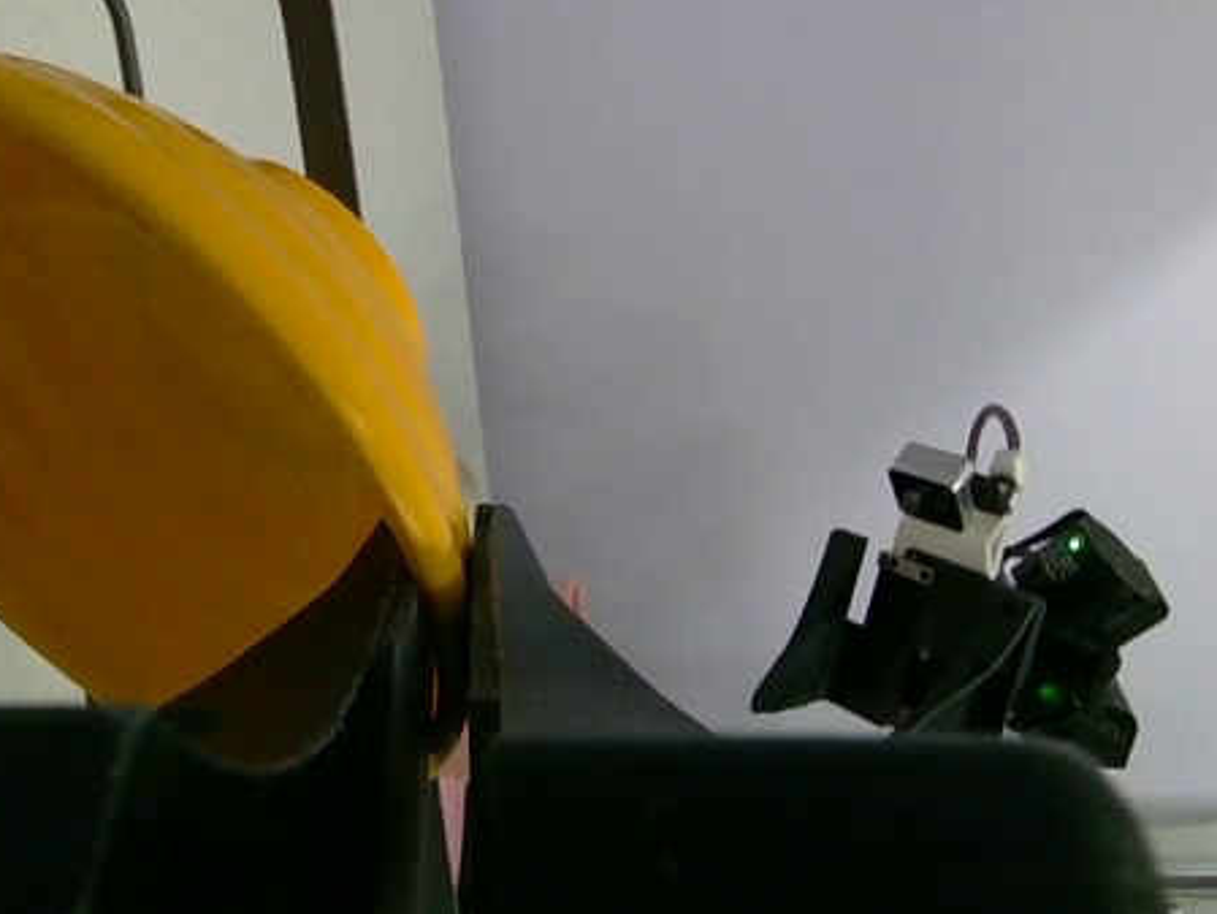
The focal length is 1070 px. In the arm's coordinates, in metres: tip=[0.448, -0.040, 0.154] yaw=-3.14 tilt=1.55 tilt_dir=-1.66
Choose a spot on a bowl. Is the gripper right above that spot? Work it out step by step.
Bowl: at (74, 359)
Spot straight below the gripper: (214, 538)
Error right in the picture ≈ -0.020 m
Error up in the picture ≈ 0.020 m
Picture right, in the arm's axes = (cos(yaw), sin(yaw)) = (cos(-3.14), sin(-3.14)) = (-1.000, -0.002)
Picture up, in the arm's axes = (-sin(yaw), cos(yaw)) = (0.002, -1.000)
Move = error right × picture right + error up × picture up = -0.020 × (-1.000, -0.002) + 0.020 × (0.002, -1.000) = (0.020, -0.020) m
Target = tip + move = (0.448, -0.040) + (0.020, -0.020) = (0.468, -0.060) m
Length of the move = √(0.020² + (-0.020)²) = 0.028 m
Lined up (within 0.02 m)? 0.028 ≥ 0.02, so no
